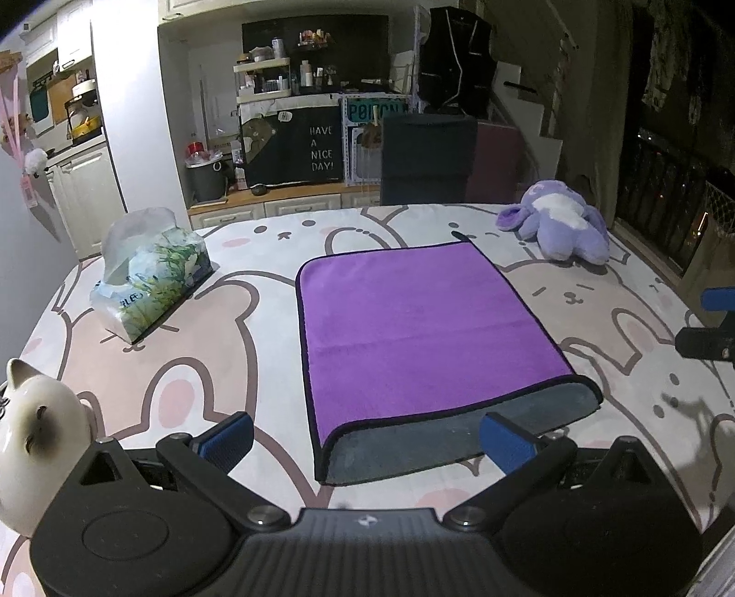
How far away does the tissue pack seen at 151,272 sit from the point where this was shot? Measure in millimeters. 373 millimeters
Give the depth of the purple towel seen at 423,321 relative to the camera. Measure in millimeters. 400 millimeters
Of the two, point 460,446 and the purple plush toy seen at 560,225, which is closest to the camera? Point 460,446
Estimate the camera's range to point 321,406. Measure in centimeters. 31.6 centimeters
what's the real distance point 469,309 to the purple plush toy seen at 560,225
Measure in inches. 10.3 inches
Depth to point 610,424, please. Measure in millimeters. 298 millimeters
